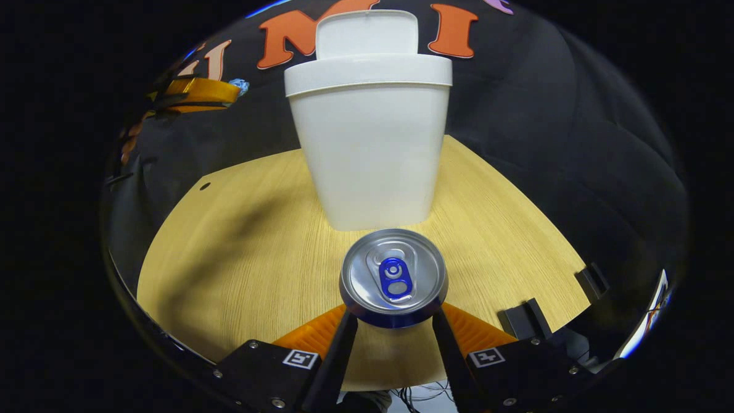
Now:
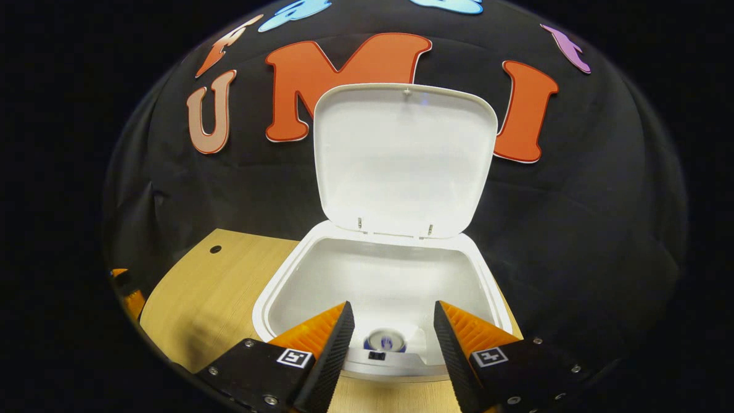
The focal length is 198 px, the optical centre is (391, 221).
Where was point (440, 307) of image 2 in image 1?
on the gripper
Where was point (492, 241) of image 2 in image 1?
[455, 122]
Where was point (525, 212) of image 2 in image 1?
[475, 96]
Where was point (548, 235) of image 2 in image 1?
[503, 116]
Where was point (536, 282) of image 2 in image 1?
[506, 161]
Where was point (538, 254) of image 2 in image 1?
[499, 134]
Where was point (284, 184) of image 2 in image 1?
[272, 99]
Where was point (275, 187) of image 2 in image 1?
[264, 104]
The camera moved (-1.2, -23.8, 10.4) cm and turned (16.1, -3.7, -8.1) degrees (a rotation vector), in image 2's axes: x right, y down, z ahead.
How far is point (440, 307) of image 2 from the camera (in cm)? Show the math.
Same point in image 1: it moves with the camera, so can't triangulate
Depth by eye: about 13.4 cm
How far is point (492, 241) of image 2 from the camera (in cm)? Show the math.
Same point in image 1: (455, 122)
Lens distortion: too large to triangulate
Depth by eye: about 53.8 cm
